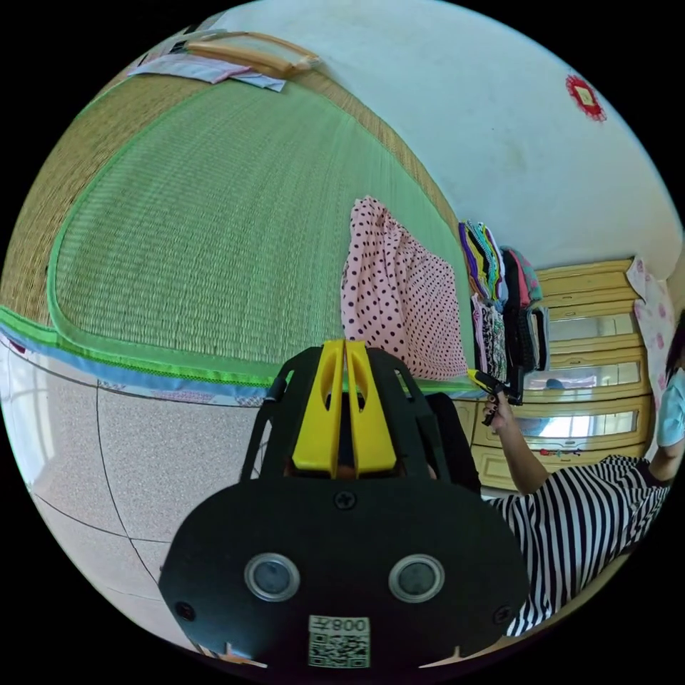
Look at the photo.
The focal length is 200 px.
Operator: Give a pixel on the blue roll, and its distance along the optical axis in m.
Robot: blue roll not found
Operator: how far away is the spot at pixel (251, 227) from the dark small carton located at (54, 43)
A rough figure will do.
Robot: dark small carton not visible
